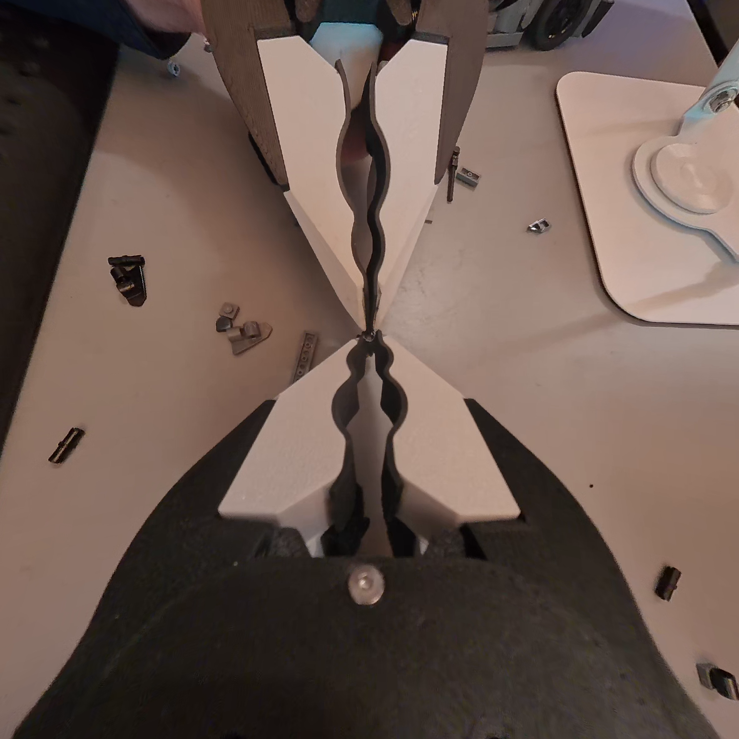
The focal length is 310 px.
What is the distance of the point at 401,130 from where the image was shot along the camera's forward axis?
0.368 ft

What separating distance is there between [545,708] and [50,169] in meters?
0.282

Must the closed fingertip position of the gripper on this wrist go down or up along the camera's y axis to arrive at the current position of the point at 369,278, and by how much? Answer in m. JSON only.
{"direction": "up", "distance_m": 0.025}

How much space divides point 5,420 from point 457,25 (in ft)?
0.803

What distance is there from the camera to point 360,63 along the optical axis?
118 mm

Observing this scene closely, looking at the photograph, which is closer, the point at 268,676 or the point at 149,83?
the point at 268,676

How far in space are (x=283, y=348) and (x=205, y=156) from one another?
0.465 ft

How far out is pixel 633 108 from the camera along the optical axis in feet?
0.829

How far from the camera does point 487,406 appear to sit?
17.3 cm

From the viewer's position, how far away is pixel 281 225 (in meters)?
0.192

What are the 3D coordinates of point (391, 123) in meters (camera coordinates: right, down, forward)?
(0.008, -0.088, 0.111)

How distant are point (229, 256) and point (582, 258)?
22.8 cm

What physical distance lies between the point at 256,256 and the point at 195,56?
173 mm

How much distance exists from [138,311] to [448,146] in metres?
0.171

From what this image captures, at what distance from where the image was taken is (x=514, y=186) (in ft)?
0.725

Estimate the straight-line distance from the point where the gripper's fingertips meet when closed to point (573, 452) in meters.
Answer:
0.129

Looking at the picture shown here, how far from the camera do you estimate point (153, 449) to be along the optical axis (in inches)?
5.87

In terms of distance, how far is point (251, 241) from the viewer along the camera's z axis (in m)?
0.187

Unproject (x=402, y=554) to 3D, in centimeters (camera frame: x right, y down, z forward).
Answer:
(1.5, 8.8, 14.7)

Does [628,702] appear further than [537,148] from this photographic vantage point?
No

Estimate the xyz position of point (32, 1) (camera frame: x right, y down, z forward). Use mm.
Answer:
(-196, -213, 180)

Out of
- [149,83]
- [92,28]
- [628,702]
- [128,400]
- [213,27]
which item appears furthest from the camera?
[149,83]

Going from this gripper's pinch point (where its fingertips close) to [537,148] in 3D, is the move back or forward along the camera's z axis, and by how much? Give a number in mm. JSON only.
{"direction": "forward", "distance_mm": 82}

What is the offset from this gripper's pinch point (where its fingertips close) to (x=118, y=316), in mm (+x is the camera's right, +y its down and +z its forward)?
(-134, -13, 13)

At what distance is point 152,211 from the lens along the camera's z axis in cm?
18.5

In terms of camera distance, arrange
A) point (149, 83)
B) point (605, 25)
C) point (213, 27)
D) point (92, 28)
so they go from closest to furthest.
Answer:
point (213, 27) < point (92, 28) < point (149, 83) < point (605, 25)

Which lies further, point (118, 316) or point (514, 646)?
point (118, 316)
